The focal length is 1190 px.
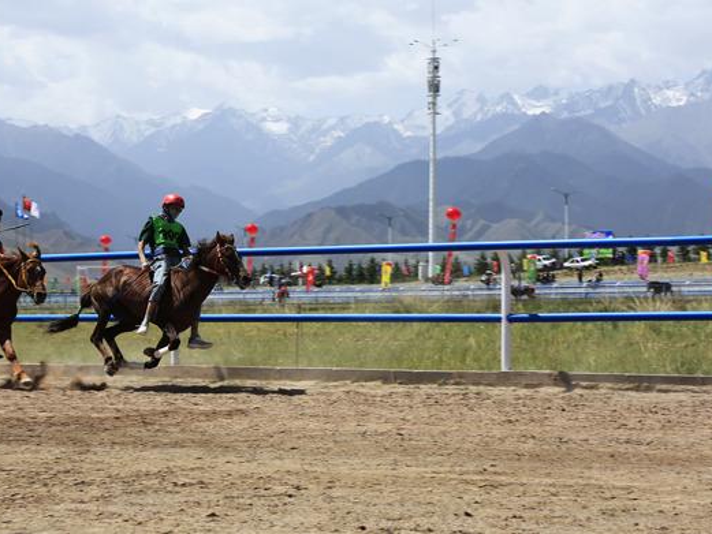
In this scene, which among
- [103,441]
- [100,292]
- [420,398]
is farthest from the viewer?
[100,292]

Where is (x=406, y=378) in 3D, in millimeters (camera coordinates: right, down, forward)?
(619, 1375, 14592)

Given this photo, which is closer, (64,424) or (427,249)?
(64,424)

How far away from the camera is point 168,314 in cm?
1457

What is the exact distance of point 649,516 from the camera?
23.1 feet

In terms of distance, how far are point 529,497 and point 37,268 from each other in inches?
344

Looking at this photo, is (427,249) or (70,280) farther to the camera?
(70,280)

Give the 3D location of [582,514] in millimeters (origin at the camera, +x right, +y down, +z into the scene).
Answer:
(1344, 1467, 7096)

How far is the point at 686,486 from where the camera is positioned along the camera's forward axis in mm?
7944

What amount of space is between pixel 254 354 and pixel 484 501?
29.1 feet

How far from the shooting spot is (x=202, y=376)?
51.8 feet

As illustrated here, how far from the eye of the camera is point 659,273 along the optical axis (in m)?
14.5

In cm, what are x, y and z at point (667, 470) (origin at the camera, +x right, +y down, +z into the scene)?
(222, 145, 857)

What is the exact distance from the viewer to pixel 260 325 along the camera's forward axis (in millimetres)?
16023

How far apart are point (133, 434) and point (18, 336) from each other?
8157 mm

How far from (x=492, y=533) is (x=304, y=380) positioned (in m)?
8.73

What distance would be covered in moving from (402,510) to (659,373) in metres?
7.72

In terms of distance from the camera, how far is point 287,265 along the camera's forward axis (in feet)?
52.9

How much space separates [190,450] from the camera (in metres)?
9.38

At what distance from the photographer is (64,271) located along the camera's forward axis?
21.0m

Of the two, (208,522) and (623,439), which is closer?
(208,522)

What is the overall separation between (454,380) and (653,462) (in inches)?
218

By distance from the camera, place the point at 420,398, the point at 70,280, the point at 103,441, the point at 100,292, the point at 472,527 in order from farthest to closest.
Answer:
the point at 70,280, the point at 100,292, the point at 420,398, the point at 103,441, the point at 472,527
